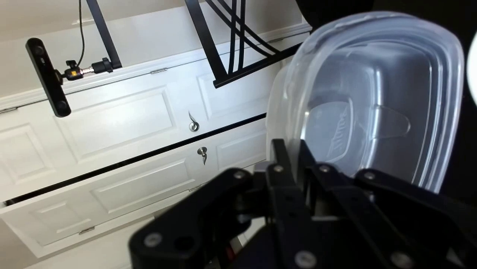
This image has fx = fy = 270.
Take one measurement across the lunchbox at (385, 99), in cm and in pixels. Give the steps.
Real size ≈ 11.9 cm
Opposite edges: (282, 90), (460, 106)
Apparent size = √((460 − 282)² + (106 − 90)²) = 179 px
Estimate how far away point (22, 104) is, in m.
1.234
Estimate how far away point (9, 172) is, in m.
1.323
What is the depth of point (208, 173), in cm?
178.9
